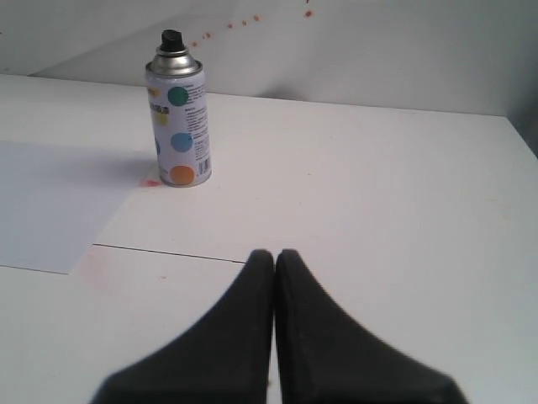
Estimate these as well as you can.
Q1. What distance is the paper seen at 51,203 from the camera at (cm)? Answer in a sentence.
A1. Looking through the camera, the paper seen at 51,203 is about 45.1 cm away.

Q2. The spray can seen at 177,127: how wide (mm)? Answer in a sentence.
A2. The spray can seen at 177,127 measures 58 mm across.

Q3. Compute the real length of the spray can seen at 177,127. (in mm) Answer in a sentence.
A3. Taking its longest dimension, the spray can seen at 177,127 measures about 169 mm.

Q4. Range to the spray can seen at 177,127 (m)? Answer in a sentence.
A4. From the lens, the spray can seen at 177,127 is about 0.441 m away.

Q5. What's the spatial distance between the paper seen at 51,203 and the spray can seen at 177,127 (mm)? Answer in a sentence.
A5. The 3D distance between the paper seen at 51,203 and the spray can seen at 177,127 comes to 159 mm.

